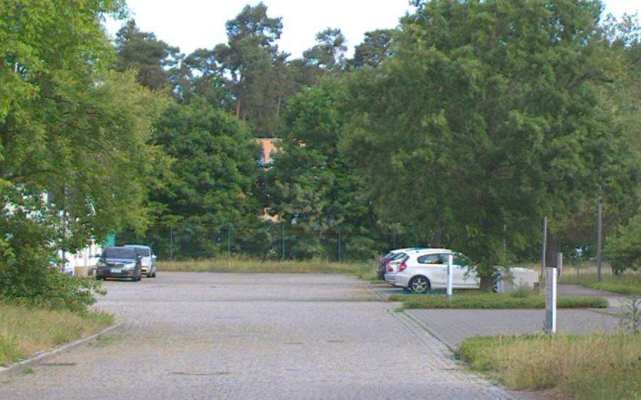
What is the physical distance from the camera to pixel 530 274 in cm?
7727

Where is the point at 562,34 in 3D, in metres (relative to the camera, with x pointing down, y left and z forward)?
(-4.75, -7.01, 76.18)

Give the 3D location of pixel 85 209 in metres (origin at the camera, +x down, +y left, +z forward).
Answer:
(0.18, 4.39, 49.35)

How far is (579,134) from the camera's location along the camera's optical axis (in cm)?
7935

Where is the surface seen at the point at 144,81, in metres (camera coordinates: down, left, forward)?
(-2.14, 3.20, 47.96)

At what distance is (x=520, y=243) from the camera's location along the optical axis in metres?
77.0

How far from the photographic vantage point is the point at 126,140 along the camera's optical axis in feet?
162

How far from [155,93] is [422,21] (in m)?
31.0

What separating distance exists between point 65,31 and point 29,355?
850 centimetres

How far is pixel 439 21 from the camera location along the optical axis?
77.6 meters

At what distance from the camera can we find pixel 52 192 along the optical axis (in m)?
47.7

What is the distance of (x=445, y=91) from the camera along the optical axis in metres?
75.0

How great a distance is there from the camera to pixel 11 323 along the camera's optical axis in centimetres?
3933

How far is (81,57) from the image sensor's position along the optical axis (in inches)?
1667
